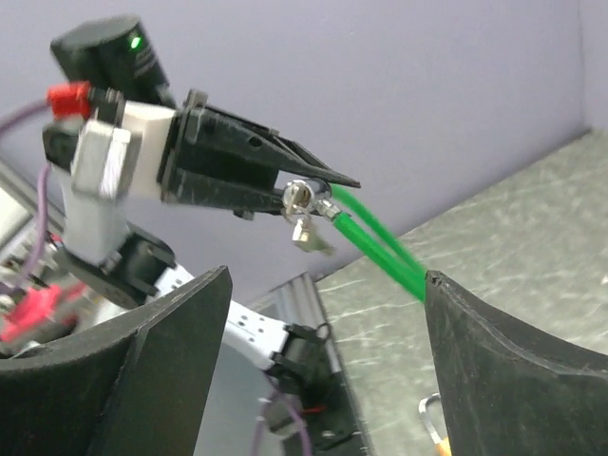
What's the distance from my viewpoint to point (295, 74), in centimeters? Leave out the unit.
70.7
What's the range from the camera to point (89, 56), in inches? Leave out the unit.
11.6
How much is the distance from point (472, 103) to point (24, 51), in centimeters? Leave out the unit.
76.1
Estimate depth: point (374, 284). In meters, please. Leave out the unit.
0.817
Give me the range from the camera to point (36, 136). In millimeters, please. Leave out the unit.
693
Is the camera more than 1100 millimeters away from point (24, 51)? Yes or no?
no
